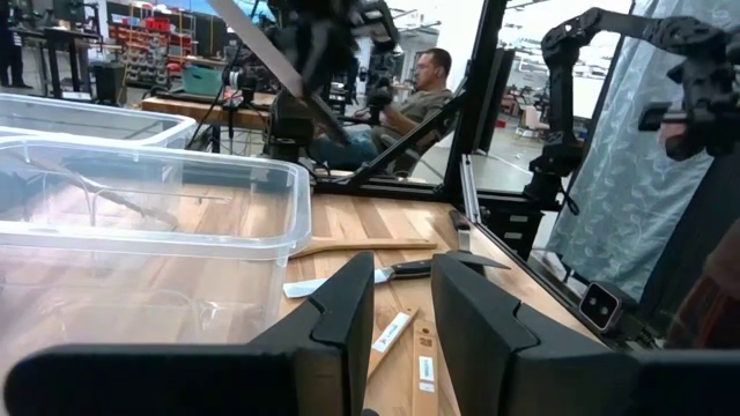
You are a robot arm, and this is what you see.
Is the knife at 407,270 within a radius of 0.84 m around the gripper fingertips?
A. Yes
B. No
A. Yes
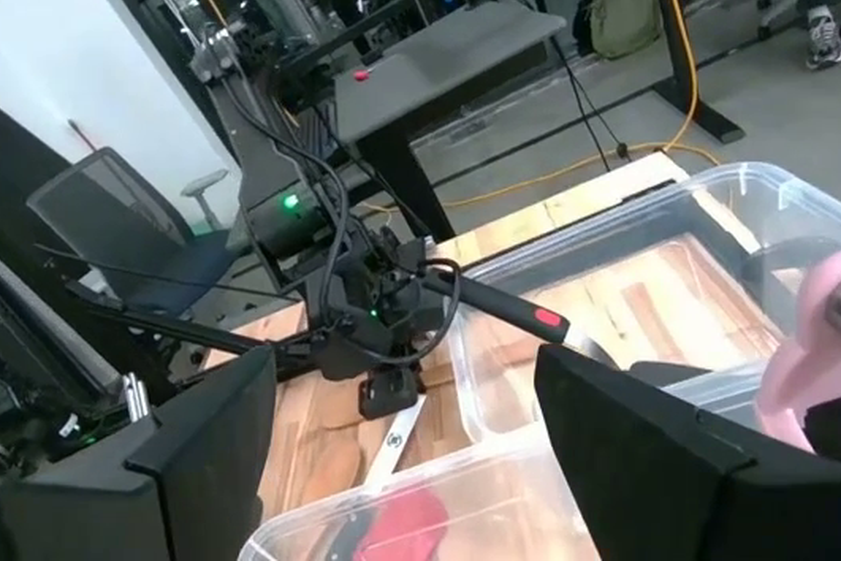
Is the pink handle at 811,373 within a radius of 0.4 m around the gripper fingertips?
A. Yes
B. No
A. Yes
